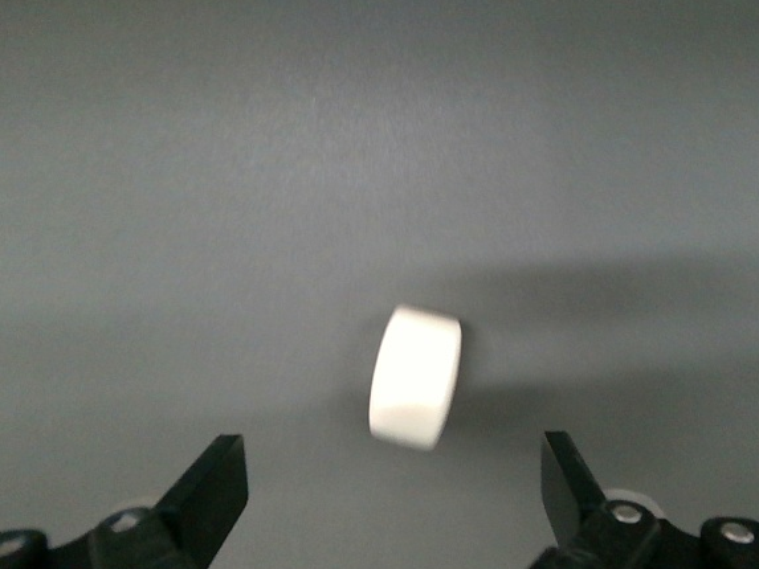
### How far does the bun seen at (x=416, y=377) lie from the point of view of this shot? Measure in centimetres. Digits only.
22.0

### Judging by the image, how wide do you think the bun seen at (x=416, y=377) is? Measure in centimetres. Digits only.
3.6

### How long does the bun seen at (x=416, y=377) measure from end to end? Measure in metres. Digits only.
0.061

